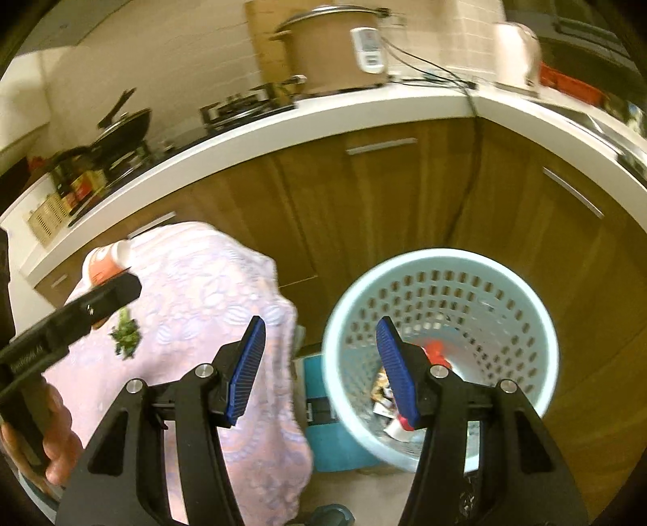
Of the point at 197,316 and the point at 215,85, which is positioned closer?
the point at 197,316

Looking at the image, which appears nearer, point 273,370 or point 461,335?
point 273,370

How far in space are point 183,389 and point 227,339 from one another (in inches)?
6.84

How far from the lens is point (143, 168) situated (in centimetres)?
43.2

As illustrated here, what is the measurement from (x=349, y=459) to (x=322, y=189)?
52.0 cm

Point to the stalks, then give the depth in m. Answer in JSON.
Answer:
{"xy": [126, 338], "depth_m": 0.222}

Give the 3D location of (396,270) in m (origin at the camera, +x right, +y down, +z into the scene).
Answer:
(0.095, 0.009, 0.312)

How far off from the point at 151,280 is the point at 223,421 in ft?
1.127

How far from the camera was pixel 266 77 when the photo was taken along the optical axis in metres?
0.678

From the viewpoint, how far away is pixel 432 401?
0.064m

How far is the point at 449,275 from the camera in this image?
318mm

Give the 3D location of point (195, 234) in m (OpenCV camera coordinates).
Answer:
(-0.205, -0.046, 0.362)

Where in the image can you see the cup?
[106,263]

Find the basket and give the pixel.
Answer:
[533, 331]

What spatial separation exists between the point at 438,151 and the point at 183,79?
3.007 ft

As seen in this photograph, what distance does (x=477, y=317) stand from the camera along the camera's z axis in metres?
0.323

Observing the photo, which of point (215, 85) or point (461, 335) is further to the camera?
point (215, 85)

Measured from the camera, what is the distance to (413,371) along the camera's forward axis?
0.077 metres

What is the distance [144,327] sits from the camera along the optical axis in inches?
9.89

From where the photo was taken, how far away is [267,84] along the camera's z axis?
552 millimetres
